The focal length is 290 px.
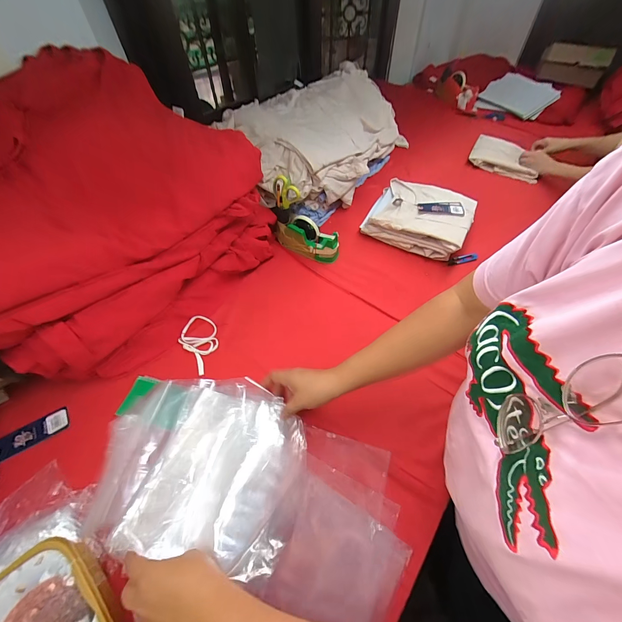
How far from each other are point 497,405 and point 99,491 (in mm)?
595

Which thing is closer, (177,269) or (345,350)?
(177,269)

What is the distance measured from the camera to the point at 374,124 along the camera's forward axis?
3.242ft

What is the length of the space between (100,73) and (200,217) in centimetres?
32.3

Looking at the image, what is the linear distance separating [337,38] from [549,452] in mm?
2233

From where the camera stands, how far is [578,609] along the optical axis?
0.580ft

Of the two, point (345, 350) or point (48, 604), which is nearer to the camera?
point (48, 604)

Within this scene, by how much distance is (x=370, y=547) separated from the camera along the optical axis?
44.2cm

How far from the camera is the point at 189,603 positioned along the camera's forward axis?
11.76 inches

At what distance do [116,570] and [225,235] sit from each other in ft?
1.99

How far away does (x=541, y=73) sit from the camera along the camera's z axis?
149.1 centimetres

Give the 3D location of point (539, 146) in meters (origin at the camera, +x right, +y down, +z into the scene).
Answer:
(0.914, -0.659, 1.153)

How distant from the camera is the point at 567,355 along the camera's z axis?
214 mm

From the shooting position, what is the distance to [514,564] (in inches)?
8.33

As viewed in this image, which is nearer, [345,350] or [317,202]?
[345,350]

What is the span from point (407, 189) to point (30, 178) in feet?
2.87

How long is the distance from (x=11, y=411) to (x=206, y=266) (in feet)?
1.50

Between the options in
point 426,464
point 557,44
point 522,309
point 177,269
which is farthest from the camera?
point 557,44

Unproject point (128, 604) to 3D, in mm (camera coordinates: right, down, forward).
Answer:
(-214, 343, 337)

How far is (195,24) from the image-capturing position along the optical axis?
3.948 ft

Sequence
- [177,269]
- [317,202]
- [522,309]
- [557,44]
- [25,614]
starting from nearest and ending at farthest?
[522,309]
[25,614]
[177,269]
[317,202]
[557,44]

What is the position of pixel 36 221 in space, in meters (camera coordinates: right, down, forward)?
(-0.461, -0.150, 0.485)

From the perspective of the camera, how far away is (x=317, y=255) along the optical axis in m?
0.78
